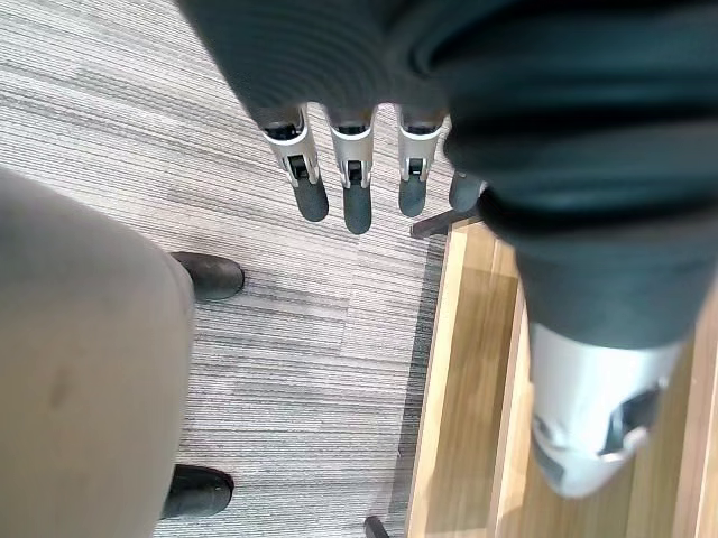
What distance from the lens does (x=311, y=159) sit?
13.8 cm

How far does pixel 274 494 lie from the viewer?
1.769 feet

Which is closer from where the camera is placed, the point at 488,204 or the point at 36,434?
the point at 488,204

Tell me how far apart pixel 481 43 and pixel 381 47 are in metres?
0.02

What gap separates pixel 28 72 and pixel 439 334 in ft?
2.16

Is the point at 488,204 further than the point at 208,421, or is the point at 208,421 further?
the point at 208,421

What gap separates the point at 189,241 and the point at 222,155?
139mm

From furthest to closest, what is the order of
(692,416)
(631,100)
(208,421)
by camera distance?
1. (208,421)
2. (692,416)
3. (631,100)

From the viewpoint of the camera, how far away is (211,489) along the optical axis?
0.49 meters

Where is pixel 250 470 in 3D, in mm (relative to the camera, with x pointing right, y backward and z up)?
(-185, -527, -298)

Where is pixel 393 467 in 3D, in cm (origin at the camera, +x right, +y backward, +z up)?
(4.3, -61.2, -34.3)

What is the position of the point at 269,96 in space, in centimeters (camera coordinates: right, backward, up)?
(-2.3, -7.7, 4.1)

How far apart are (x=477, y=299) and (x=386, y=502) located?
0.40 m

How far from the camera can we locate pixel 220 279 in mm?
469

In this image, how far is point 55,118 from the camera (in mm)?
435

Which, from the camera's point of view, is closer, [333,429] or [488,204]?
[488,204]

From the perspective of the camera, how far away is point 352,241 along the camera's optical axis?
58.4 cm

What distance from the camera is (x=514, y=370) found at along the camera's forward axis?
37.6 centimetres

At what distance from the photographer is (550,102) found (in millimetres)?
45

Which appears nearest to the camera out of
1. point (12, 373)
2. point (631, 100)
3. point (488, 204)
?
point (631, 100)

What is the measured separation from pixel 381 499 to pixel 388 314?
0.33 metres

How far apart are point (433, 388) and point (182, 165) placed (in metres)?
0.50

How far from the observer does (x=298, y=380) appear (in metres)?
0.55
